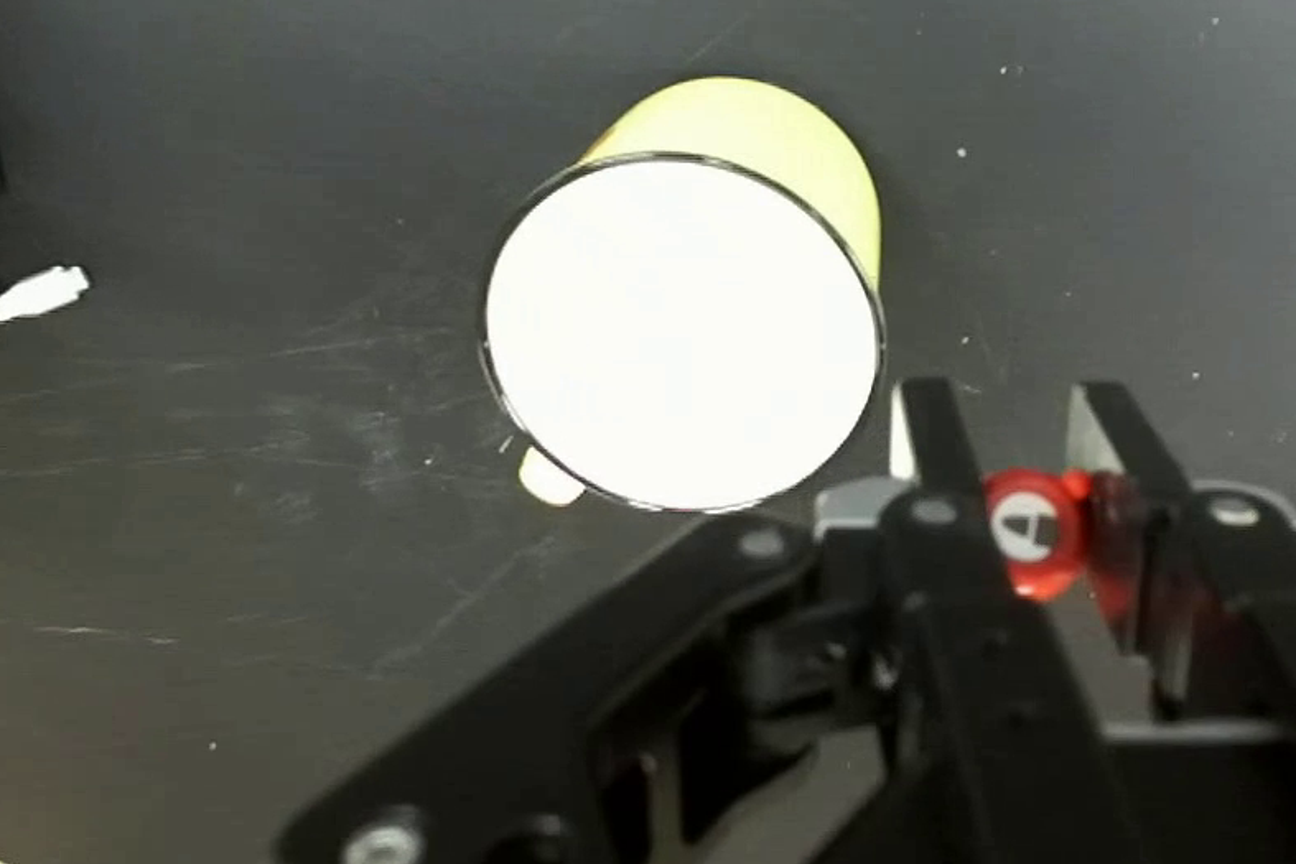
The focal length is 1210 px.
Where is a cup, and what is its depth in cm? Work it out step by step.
Location: (685, 333)
Edge pixels: (483, 294), (878, 294)
Span in the image = 878 - 483 = 395 px
True span ≈ 9.3 cm
Distance = focal length × true span / span in the image = 1210 × 9.3 / 395 = 28.5 cm
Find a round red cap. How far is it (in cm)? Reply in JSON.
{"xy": [1031, 530], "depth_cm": 15.8}
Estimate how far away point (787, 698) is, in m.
0.120
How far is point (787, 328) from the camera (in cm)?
28.1
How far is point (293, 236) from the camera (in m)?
0.384
